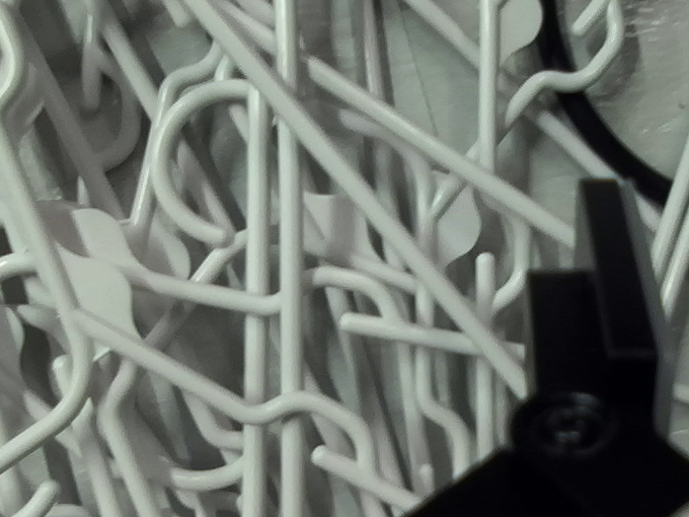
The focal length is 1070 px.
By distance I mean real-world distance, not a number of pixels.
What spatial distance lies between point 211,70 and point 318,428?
0.360 feet

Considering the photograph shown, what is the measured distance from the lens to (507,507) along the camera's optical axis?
10.0cm

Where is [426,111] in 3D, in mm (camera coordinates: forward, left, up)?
(332, -26, 46)

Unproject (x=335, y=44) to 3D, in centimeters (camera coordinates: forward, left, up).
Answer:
(33.0, 0.2, 6.6)

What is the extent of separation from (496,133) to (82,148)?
12.2 cm

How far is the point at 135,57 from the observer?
1.051ft

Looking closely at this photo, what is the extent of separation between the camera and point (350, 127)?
327mm

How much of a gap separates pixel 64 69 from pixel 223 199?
0.058 m

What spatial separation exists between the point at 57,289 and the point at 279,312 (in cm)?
6.0

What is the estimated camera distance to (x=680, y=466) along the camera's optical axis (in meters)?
0.095

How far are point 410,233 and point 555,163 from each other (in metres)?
0.051

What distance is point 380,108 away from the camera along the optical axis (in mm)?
320

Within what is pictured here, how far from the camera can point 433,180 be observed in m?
0.330

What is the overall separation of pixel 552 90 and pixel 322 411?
121 millimetres

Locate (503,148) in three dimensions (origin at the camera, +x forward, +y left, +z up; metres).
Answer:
(0.333, -0.050, 0.035)

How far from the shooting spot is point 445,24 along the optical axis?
332mm

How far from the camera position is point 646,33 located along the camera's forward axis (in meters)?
0.334

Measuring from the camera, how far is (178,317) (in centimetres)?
31.9
